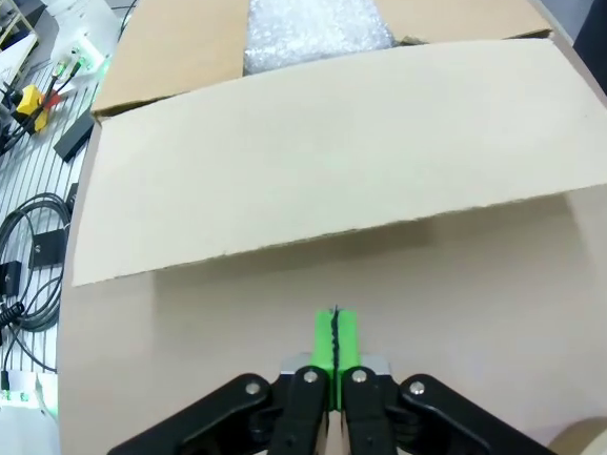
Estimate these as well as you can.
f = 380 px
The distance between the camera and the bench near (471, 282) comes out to 25.6cm.
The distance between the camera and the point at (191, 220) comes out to 18.4cm.
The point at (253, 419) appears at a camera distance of 9.5cm.
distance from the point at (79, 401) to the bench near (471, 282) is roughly 34.2cm
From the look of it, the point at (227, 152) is 20.1cm from the camera.
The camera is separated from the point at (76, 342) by 29.1cm.
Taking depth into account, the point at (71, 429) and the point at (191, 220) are 25.0cm apart.
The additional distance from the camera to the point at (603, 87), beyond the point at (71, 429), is 12.4cm.
